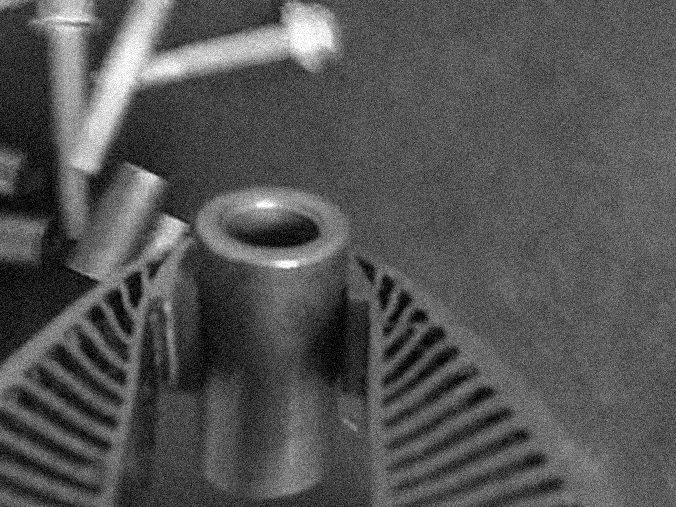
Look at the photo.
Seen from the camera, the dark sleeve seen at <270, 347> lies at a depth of 125 millimetres.
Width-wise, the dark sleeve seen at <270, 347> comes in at 19 millimetres.
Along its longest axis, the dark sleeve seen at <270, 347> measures 44 millimetres.
